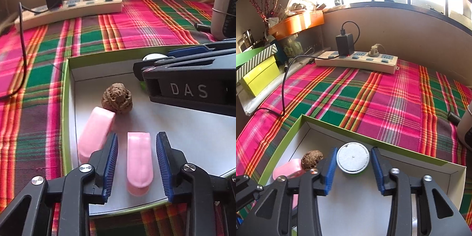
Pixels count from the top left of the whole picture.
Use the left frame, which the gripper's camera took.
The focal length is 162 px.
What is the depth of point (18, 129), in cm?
13.6
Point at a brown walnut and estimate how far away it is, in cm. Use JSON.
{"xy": [117, 97], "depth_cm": 13.7}
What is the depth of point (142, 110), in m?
0.16
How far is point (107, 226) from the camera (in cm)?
9.2
